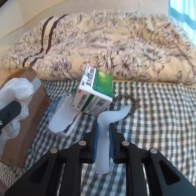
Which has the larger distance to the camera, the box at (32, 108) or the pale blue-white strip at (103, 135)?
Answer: box
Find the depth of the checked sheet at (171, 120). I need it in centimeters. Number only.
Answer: 17.7
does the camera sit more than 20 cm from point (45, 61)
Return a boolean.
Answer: true
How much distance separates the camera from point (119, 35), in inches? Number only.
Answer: 14.3
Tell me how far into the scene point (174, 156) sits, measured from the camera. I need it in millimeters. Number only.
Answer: 127
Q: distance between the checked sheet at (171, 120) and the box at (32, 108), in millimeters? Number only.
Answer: 380
